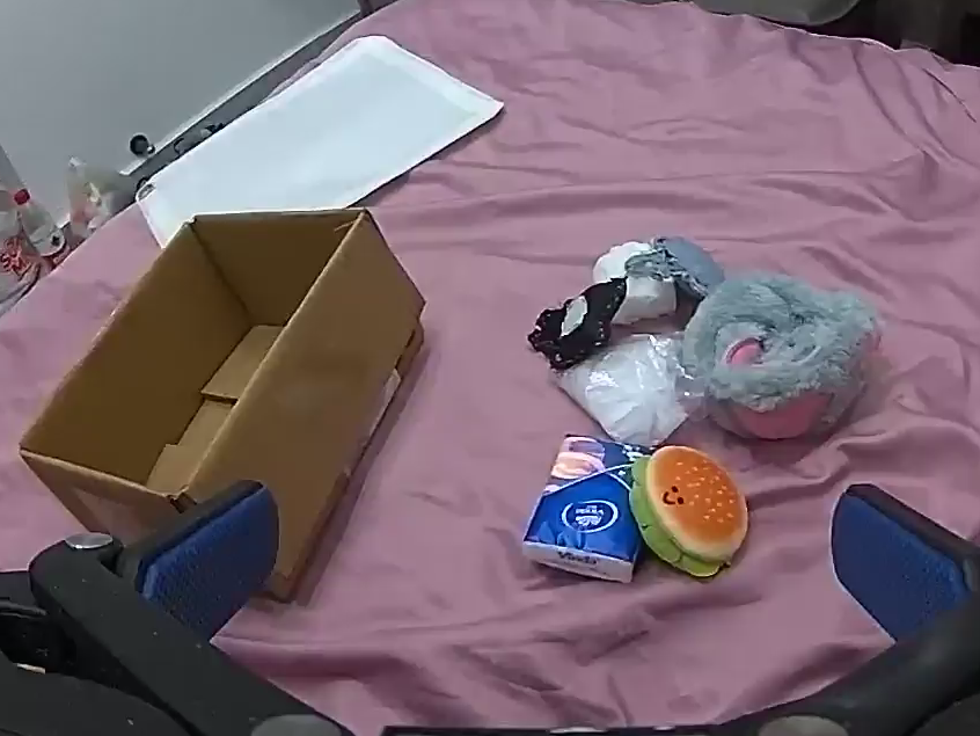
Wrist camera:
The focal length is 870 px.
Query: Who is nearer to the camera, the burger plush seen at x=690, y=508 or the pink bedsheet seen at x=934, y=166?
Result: The burger plush.
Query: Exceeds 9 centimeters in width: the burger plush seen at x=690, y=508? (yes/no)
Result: No
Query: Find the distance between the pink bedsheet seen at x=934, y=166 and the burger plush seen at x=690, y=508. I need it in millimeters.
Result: It comes to 332 millimeters.
